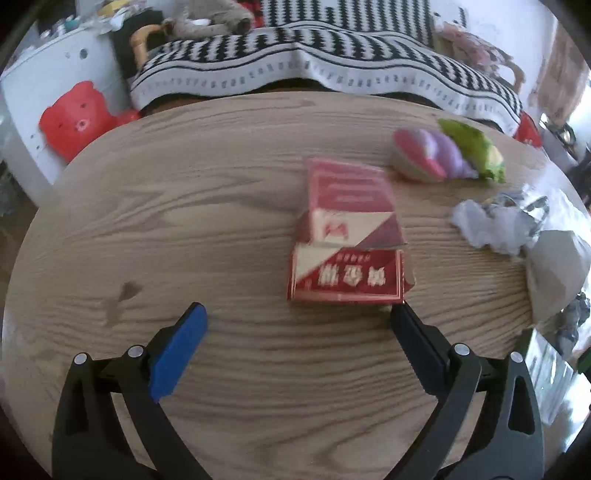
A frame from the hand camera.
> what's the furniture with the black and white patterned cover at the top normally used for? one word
resting
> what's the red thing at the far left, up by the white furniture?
a red toy-like figure
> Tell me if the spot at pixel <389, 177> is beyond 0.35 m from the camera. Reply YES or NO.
NO
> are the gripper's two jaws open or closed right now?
The jaws are open, with a gap between them.
